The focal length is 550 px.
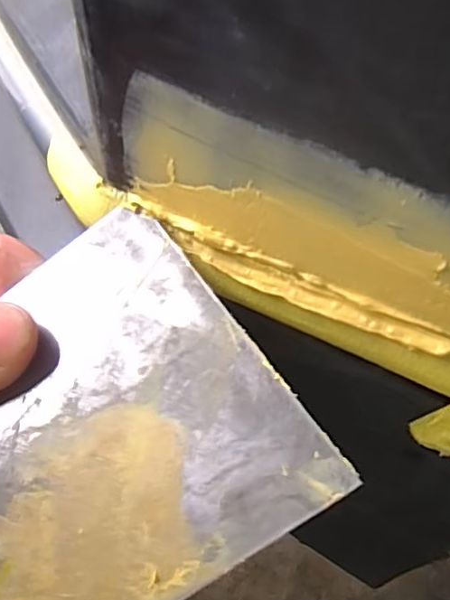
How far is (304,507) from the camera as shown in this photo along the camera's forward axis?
8.9cm

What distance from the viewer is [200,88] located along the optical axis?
97 mm

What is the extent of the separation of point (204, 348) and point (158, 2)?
5.6 cm

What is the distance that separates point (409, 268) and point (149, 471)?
0.186 feet

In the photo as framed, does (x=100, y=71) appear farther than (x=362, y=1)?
Yes

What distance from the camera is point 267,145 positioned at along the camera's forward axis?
97 millimetres

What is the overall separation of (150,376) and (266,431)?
2.5 centimetres

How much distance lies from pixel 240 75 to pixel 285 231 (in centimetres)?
2.8

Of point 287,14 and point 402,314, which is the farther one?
point 402,314

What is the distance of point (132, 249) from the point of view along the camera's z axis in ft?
0.38

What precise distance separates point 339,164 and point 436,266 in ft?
0.08

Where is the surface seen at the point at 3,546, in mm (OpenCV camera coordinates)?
(-42, 46, 92)

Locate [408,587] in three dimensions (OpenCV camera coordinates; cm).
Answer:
(16.7, 26.8, 49.6)

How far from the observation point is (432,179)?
89mm

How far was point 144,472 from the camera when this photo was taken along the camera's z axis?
0.10m

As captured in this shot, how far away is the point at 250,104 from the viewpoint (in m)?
0.09

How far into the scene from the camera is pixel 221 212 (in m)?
0.11

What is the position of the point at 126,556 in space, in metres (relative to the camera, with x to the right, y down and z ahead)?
(-0.017, 0.045, 0.089)

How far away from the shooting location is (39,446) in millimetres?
101

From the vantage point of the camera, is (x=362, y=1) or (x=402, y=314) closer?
(x=362, y=1)

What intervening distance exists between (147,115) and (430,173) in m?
0.05
